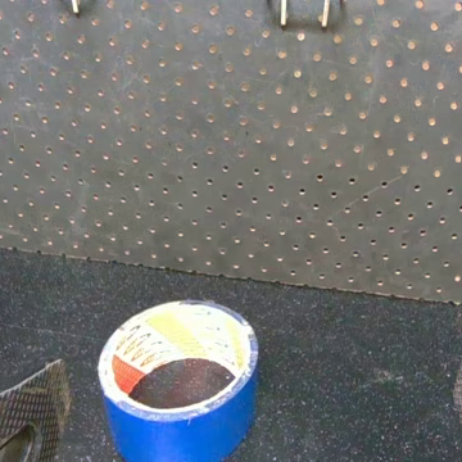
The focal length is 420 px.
Seen from the camera, the tape roll lies at a depth of 11.8 in.
Relative to the camera, the pegboard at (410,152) sits at a depth of 12.5 in.
To reach the tape roll, the hand has to go left.
To be in line with the pegboard, the fingertips should slide 4.2 in to the right.
